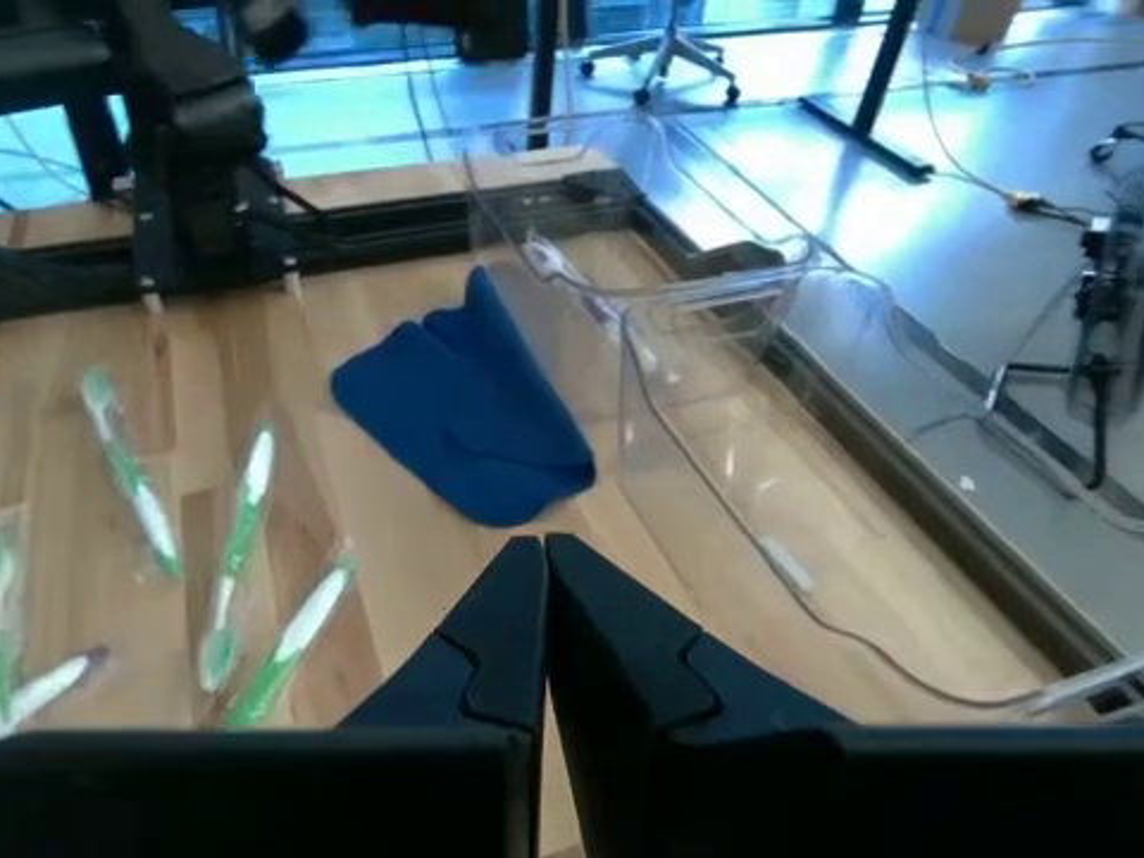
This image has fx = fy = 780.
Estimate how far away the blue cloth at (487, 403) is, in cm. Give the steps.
Real size ~ 11.0 cm
Edges: (397, 456), (539, 373)
Apparent size = sqrt((539 - 397)**2 + (456 - 373)**2) = 164 px
Distance = focal length * real size / apparent size = 780 * 11.0 / 164 = 52.3 cm
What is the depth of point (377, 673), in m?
0.37
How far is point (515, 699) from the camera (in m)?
0.06
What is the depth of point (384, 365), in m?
0.54
